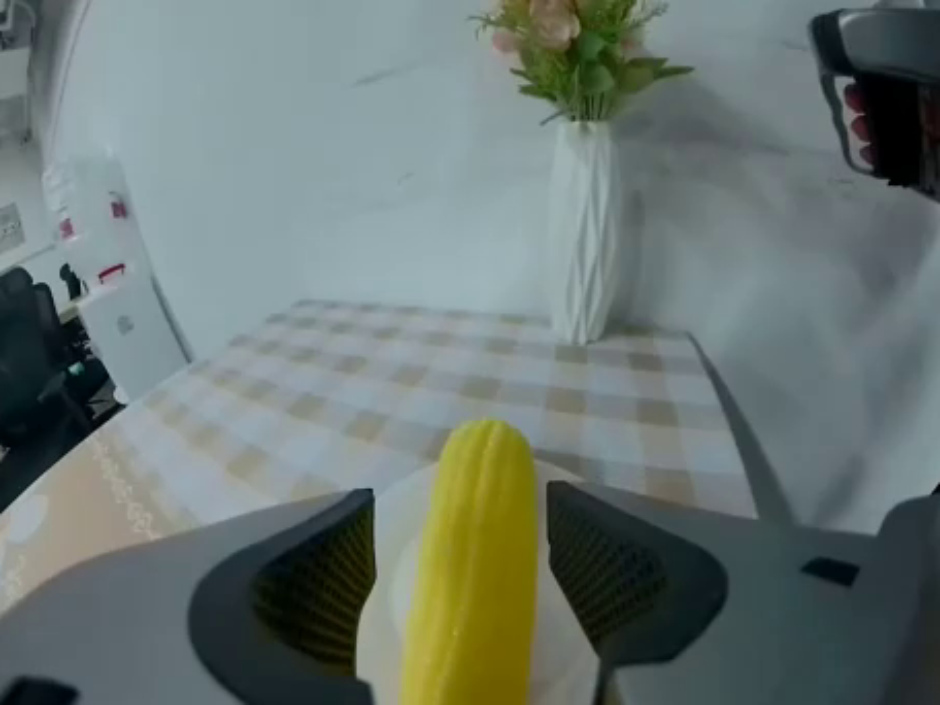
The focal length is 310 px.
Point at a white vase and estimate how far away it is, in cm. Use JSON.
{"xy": [584, 252], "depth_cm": 26.1}
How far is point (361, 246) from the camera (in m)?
0.44
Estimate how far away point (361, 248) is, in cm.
43.9
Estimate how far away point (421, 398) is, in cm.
27.2
